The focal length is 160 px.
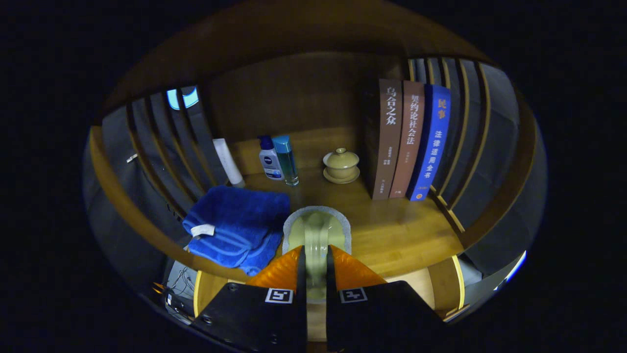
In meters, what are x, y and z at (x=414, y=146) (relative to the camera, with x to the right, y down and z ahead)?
(0.165, -0.071, 0.233)

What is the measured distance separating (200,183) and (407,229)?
440 millimetres

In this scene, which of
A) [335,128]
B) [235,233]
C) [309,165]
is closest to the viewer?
[235,233]

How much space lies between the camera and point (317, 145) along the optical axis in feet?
1.33

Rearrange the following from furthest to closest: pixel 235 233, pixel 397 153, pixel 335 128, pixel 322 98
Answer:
pixel 335 128
pixel 322 98
pixel 397 153
pixel 235 233

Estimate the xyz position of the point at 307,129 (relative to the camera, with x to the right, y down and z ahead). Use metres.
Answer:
(-0.025, -0.153, 0.375)

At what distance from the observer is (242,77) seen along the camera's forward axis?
268 mm

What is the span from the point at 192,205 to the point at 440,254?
48.2 centimetres

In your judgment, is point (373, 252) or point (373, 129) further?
point (373, 129)

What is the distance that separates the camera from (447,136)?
21.7 cm

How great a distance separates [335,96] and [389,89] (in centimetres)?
17.7

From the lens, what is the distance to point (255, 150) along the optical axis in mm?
409

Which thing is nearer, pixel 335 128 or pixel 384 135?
pixel 384 135

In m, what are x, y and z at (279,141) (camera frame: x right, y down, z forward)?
(-0.076, -0.097, 0.309)

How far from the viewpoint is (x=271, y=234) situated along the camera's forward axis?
25.1cm

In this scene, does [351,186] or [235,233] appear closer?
[235,233]

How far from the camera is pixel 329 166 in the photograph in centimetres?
34.7

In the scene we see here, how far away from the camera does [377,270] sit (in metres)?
0.20

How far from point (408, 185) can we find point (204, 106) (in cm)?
53.0

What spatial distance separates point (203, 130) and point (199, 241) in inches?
11.47

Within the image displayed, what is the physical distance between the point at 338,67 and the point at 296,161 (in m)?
0.30

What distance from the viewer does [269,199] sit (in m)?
0.28

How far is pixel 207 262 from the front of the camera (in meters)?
0.21
